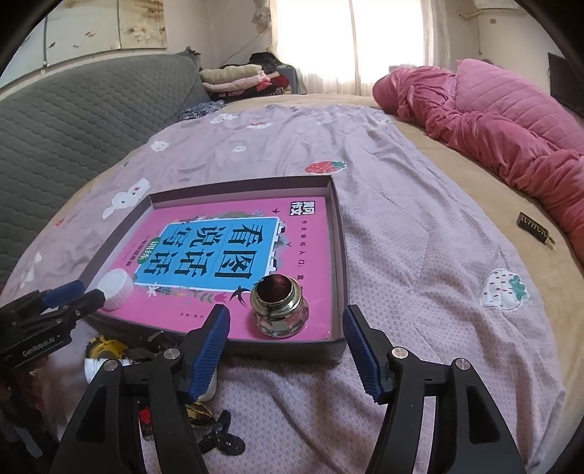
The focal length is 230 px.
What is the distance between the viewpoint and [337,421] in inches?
4.50

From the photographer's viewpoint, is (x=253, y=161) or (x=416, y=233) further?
(x=253, y=161)

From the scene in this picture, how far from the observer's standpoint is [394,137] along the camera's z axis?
46.6cm

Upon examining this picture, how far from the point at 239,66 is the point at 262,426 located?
2.090 meters

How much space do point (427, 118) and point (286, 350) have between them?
2.614 ft

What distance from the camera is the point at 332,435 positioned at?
0.107 meters

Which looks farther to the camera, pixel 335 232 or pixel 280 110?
pixel 280 110

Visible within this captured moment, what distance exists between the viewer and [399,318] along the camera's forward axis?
15.5 cm

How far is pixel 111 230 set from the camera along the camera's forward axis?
12.11 inches

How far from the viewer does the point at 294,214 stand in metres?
0.275

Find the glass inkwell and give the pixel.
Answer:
(279,309)

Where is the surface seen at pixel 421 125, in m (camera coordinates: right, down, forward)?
(0.482, -0.451, 0.622)

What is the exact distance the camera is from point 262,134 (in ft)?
1.817

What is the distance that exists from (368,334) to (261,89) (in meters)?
1.962

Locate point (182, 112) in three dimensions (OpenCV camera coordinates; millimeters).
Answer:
(-689, -896, 1148)

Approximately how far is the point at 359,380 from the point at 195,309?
0.478ft

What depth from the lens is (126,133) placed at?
0.750m

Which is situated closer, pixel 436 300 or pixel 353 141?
pixel 436 300
